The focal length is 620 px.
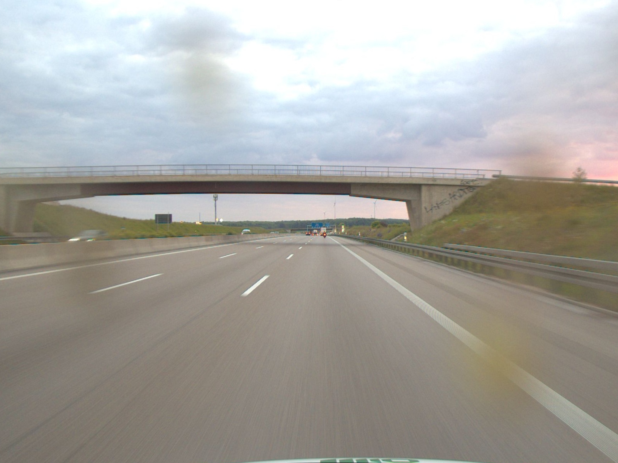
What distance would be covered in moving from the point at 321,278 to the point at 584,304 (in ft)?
27.4

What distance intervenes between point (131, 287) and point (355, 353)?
9764 mm

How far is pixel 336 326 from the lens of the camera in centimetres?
1007

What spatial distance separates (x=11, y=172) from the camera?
6696 cm

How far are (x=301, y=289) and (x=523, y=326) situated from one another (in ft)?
23.5

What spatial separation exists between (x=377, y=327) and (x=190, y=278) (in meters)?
10.4

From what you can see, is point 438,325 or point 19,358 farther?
point 438,325

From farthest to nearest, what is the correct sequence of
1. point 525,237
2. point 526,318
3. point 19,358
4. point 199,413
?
point 525,237, point 526,318, point 19,358, point 199,413

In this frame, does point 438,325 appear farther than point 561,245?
No

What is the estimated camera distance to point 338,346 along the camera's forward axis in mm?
8205

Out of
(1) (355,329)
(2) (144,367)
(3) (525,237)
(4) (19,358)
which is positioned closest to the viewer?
(2) (144,367)

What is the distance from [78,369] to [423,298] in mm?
8799

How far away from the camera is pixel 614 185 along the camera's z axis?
6479cm

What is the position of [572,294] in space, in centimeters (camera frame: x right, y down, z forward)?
(612, 139, 1422)

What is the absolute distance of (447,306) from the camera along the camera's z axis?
1266 centimetres

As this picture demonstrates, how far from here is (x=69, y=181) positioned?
6673cm

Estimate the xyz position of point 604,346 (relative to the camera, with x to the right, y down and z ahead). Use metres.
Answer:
(4.02, 1.49, 8.33)

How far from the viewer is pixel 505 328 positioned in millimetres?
9683

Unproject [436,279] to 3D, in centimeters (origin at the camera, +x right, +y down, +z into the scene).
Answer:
(402, 145, 1952)

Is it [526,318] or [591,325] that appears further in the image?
[526,318]

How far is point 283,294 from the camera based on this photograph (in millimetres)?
14794

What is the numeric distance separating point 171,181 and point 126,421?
63.2 meters

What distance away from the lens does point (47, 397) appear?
572 cm
